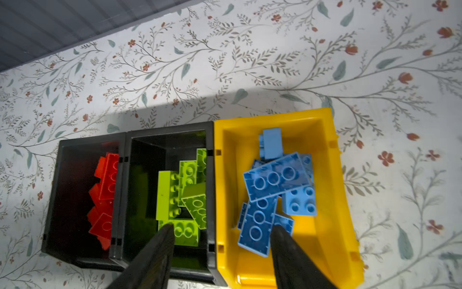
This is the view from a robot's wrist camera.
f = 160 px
<question>Move the jaws to point at the yellow bin at <324, 237>: how far each way, in cm? No need to be exact.</question>
<answer>right by 11, down by 8</answer>
<question>How far must you still advance to be level with the green brick at <186, 229>, in cm? No need to be exact. Just the number.</question>
<answer>9</answer>
<question>Does the blue brick at <281, 175> sit on the left-hand side of the gripper in this picture?</question>
<answer>No.</answer>
<question>Sideways adjustment for the green brick at <186, 229>, in cm? No need to be exact.</question>
<answer>left by 6</answer>
<question>how far forward along the tool axis is the blue brick at <281, 175> relative to the finger tips
Use cm. No need to be exact. Just the number.</question>
<answer>8</answer>
<question>Determine the axial distance between the fingertips and the yellow bin at <324, 237>. Use cm. No need to be exact. Just the number.</question>
<answer>5</answer>
